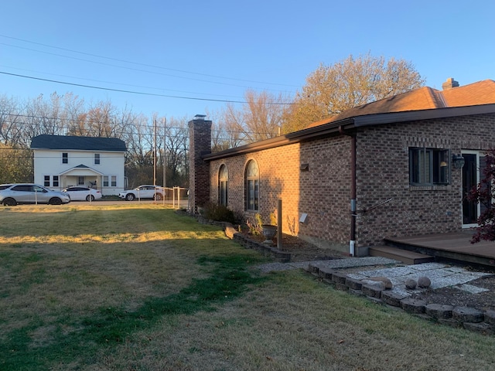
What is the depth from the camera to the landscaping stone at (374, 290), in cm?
521.1
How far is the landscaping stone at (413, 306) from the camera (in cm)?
457.8
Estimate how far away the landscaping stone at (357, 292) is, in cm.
534.4
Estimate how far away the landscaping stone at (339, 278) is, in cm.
579.3
